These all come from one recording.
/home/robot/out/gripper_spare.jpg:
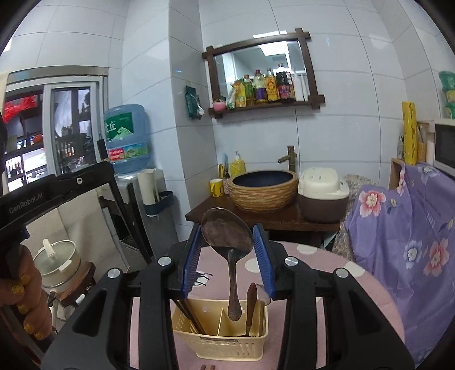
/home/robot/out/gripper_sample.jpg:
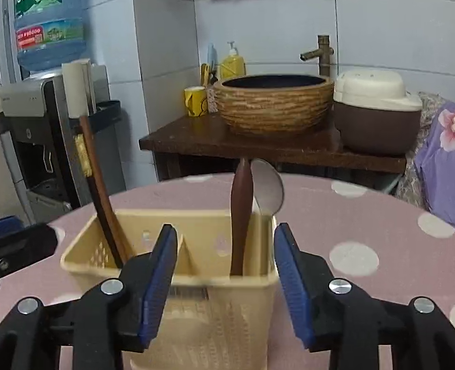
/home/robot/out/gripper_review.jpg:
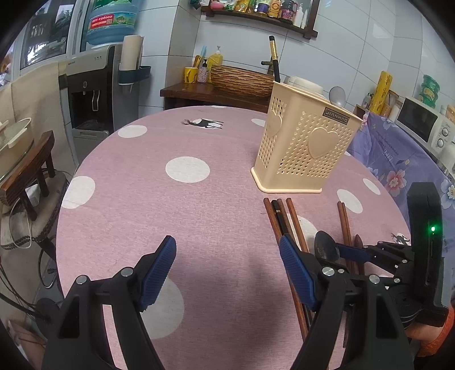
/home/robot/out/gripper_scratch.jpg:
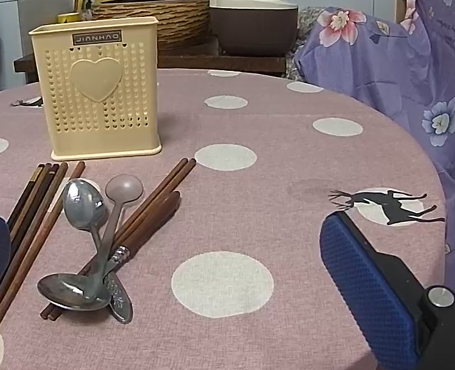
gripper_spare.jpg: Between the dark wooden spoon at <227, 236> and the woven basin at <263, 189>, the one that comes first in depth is the dark wooden spoon.
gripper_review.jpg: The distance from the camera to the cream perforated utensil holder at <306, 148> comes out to 215 mm.
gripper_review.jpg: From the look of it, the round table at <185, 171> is 264 mm from the camera.
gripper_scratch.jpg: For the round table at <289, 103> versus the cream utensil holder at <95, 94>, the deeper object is the round table.
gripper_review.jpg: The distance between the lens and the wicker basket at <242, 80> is 682 mm.
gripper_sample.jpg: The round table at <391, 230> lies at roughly 398 mm from the camera.
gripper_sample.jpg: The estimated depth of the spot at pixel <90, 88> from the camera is 750 mm.
